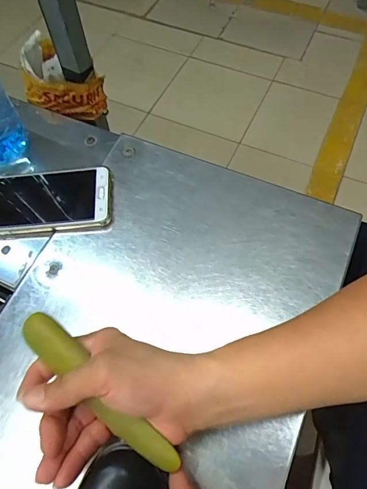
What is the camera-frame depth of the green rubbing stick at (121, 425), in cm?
29.4
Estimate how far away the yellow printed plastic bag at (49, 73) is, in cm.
52.7
